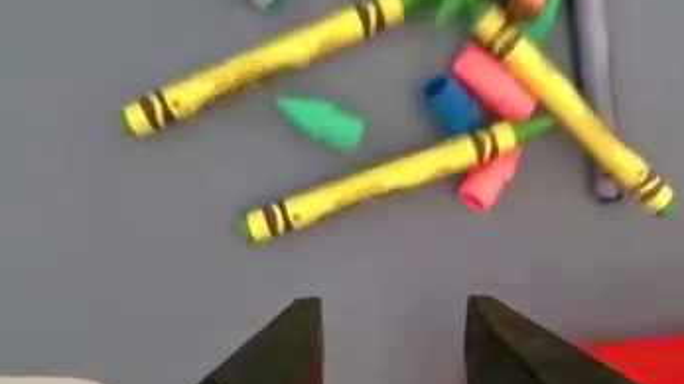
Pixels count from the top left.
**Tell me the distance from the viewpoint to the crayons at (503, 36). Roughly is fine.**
17 centimeters.

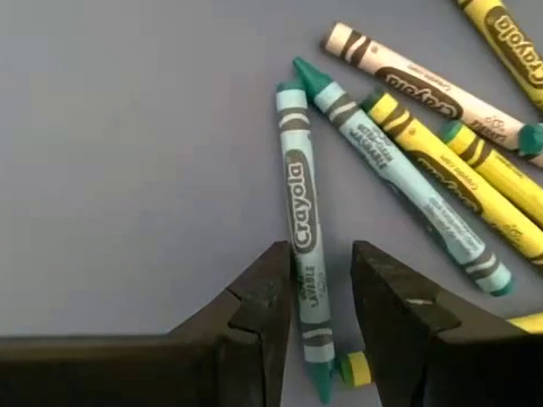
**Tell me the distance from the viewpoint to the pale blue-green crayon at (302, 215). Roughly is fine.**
10 centimeters.

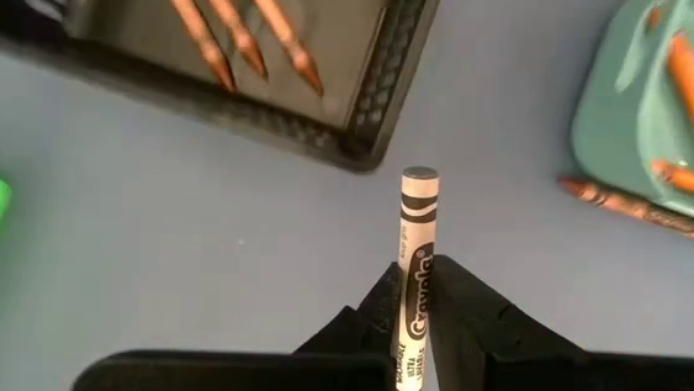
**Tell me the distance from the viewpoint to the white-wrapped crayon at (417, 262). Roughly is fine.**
9 centimeters.

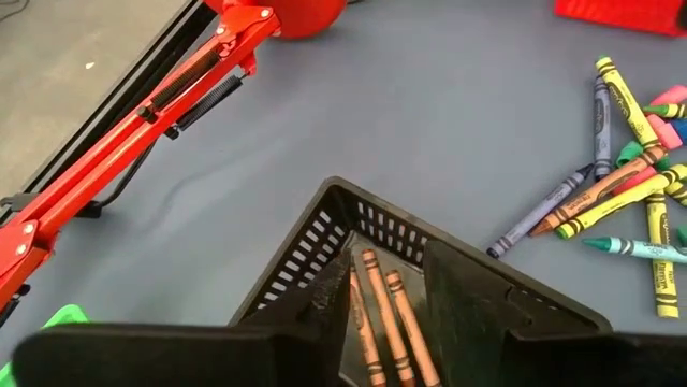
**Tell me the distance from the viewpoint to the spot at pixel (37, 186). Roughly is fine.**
29 centimeters.

